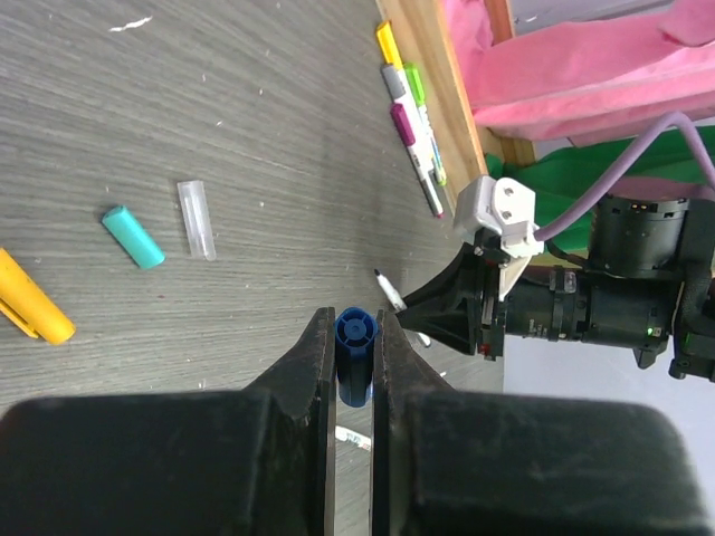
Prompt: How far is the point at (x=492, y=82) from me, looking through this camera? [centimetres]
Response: 45.3 cm.

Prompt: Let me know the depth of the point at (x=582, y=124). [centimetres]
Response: 59.3 cm.

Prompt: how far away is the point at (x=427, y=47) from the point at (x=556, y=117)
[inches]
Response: 7.9 in.

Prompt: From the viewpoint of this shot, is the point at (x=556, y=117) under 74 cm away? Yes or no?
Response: Yes.

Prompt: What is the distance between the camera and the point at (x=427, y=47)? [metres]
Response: 0.396 m.

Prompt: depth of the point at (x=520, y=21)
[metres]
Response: 0.755 m.

